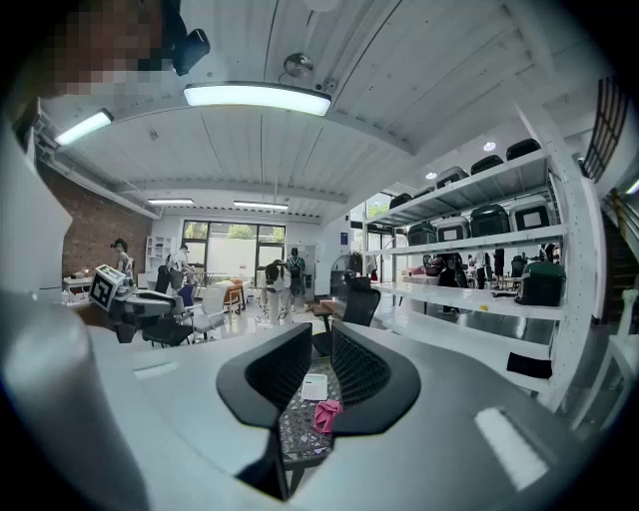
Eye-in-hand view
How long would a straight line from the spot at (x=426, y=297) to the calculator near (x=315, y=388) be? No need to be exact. 1.1 meters
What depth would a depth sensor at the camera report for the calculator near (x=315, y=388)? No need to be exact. 0.6 meters
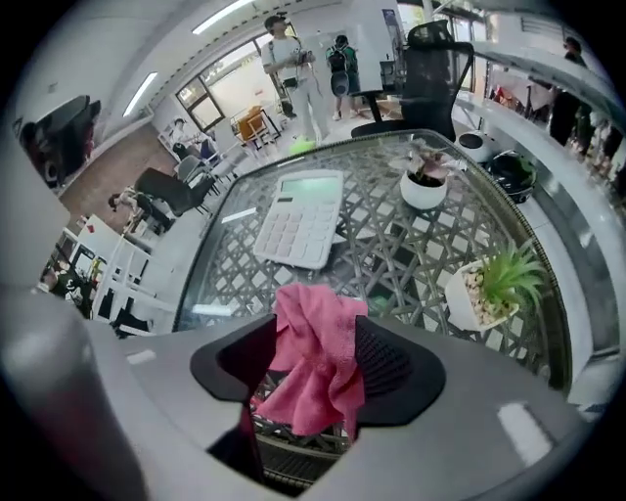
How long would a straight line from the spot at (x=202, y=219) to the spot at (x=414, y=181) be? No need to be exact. 2.5 meters
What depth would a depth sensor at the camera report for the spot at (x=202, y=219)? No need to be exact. 1.9 meters
